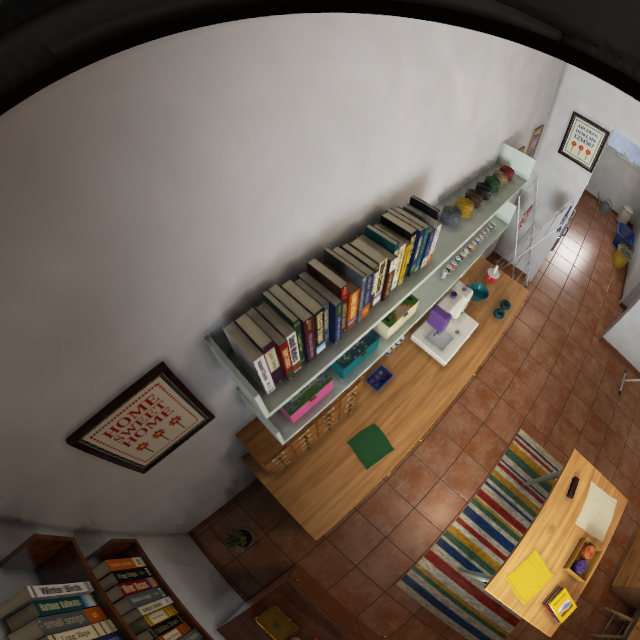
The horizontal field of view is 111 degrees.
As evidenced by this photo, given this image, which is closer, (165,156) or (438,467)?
(165,156)

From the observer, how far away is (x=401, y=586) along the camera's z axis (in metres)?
1.826

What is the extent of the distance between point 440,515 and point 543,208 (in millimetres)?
3068

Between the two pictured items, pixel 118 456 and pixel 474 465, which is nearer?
pixel 118 456

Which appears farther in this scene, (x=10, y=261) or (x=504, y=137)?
(x=504, y=137)

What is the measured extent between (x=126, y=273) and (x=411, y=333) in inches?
73.78

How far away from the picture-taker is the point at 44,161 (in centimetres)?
33.1

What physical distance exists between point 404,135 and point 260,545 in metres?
2.651

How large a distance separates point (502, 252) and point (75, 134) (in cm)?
410.2

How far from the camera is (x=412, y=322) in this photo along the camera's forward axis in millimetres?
1522

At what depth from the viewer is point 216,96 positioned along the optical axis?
1.555ft

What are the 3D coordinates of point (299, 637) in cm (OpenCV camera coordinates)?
(-10.6, 163.8, 113.4)

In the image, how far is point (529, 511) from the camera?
2.041 meters

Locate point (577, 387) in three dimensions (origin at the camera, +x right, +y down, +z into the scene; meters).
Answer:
(2.663, 0.698, 2.629)

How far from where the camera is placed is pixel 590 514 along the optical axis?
4.476 ft

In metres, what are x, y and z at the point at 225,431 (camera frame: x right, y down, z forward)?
(-0.421, 0.496, 1.368)

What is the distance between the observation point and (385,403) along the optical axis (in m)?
1.886

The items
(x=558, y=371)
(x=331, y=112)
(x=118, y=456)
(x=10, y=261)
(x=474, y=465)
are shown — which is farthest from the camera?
(x=558, y=371)

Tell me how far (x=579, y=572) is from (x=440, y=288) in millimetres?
2007

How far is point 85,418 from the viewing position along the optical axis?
69.8 cm

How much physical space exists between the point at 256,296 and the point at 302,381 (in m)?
0.287

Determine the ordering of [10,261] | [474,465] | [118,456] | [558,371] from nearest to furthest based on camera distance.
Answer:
[10,261] < [118,456] < [474,465] < [558,371]

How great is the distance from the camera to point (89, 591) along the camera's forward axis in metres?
0.537
